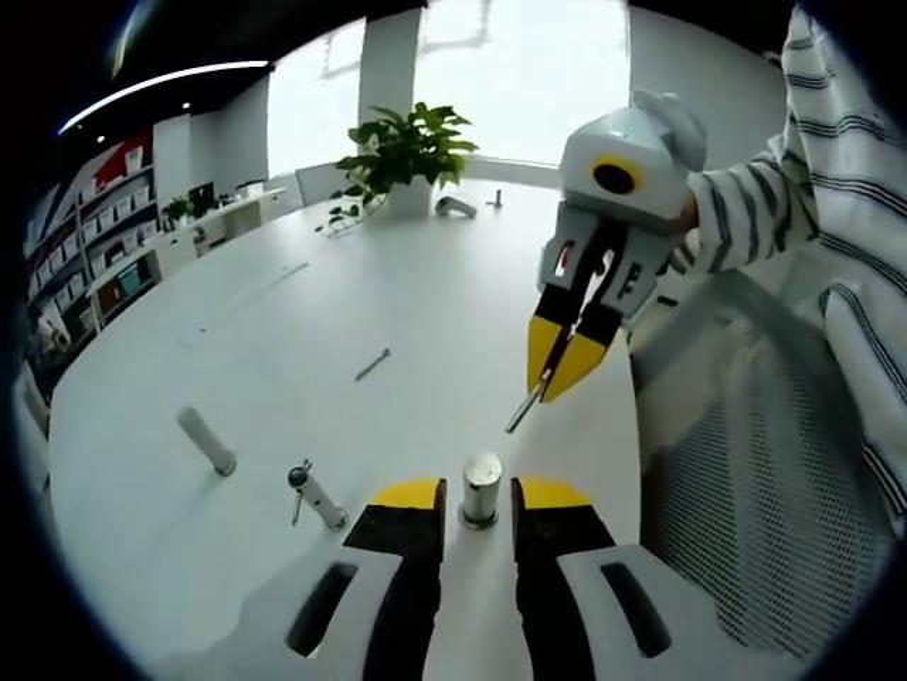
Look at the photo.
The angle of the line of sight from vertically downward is 54°.
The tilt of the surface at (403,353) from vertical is 90°.
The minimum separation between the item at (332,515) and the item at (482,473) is 7.5 centimeters.
